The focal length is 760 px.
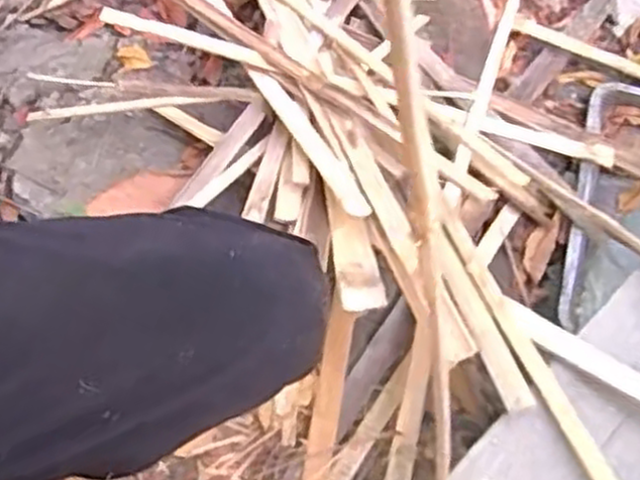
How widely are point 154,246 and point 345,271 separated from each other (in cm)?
27.8

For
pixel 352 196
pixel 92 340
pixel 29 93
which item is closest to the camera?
pixel 92 340

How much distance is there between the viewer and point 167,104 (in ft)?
2.833

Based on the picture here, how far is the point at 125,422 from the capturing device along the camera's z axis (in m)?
0.449

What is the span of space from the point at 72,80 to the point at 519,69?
600 mm

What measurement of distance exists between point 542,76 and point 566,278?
0.319 metres

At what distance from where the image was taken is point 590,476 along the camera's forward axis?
577 millimetres

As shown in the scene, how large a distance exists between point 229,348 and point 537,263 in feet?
1.827

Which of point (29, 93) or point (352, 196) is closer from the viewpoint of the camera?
point (352, 196)

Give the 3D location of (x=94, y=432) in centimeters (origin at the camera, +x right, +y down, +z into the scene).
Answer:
(-13.0, 10.7, 44.5)

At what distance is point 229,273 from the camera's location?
44.3 cm

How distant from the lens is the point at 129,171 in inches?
33.91

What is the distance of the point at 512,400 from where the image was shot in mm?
594

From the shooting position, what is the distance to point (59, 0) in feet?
3.181

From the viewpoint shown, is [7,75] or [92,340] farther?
[7,75]

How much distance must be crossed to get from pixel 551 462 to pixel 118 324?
33.5 centimetres

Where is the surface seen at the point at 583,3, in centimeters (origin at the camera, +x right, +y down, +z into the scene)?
(38.3, -35.0, 111.2)

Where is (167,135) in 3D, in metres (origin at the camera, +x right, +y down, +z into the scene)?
(-0.187, -0.128, 0.901)

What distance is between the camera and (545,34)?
105.5cm

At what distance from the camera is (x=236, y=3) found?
989 millimetres

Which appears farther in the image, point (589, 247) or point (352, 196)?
point (589, 247)

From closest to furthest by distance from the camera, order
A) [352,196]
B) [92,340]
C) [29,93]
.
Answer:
1. [92,340]
2. [352,196]
3. [29,93]

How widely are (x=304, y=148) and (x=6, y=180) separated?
0.362 metres
